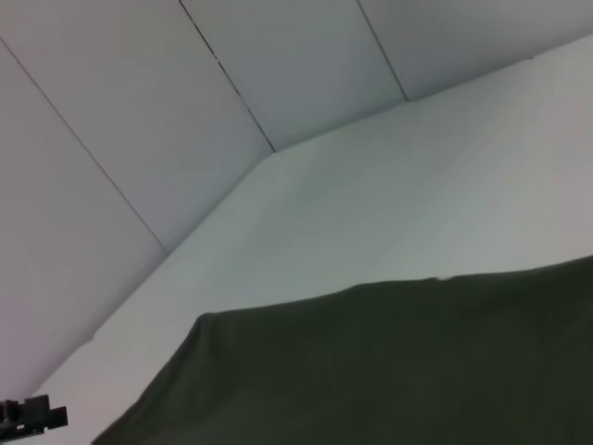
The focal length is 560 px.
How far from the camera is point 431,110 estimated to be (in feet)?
3.174

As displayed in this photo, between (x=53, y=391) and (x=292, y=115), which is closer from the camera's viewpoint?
(x=53, y=391)

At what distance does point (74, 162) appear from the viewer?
1.003 metres

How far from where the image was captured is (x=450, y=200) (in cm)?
65.4

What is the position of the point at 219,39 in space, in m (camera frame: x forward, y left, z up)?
(1.216, 0.177, 0.398)

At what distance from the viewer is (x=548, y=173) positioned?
1.930 ft

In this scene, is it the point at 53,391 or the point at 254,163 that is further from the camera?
the point at 254,163

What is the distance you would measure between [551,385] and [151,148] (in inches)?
36.33

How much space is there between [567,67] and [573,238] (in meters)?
0.426

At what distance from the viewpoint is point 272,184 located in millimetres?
1117

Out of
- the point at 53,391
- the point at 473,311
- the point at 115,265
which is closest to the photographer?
the point at 473,311

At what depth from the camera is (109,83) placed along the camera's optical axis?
107.3 centimetres

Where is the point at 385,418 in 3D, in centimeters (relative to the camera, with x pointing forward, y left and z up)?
(42.2, -6.3, -14.5)

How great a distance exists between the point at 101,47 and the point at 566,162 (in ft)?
2.801

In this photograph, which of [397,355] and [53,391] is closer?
[397,355]

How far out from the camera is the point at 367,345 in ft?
1.669

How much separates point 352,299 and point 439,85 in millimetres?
586

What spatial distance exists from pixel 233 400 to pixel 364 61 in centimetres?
73.7

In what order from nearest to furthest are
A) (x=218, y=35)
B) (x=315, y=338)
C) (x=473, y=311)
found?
(x=473, y=311) < (x=315, y=338) < (x=218, y=35)

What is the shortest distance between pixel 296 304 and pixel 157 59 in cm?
72.2

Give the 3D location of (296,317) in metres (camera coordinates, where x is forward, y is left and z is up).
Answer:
(0.624, 0.006, -0.104)

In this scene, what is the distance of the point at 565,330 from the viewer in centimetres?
39.7

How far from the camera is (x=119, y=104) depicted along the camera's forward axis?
108.4 cm
